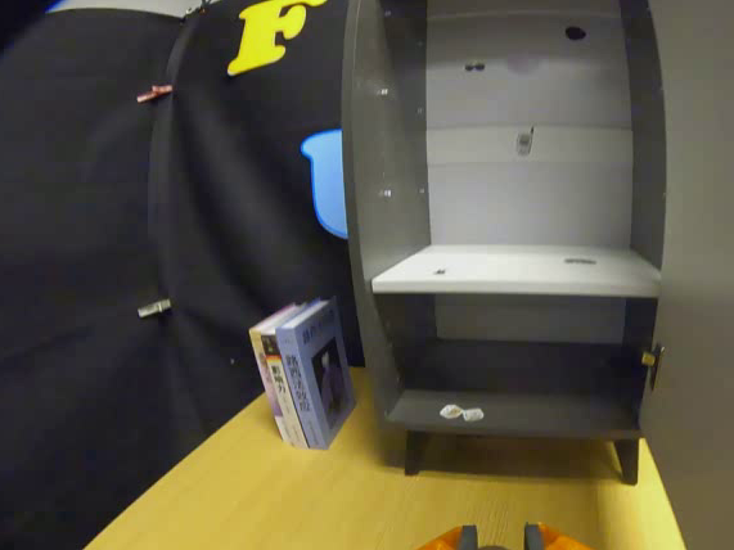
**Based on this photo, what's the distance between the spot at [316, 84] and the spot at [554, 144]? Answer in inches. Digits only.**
22.2

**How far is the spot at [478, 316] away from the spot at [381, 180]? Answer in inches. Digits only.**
14.2

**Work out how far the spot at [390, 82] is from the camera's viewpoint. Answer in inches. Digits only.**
20.8

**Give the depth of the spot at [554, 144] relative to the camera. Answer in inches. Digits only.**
24.3

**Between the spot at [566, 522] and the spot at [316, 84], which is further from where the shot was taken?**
spot at [316, 84]

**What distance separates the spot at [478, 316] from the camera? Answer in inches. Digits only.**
28.8

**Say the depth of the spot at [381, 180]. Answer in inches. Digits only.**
20.3

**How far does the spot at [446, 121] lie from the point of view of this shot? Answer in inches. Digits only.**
26.8

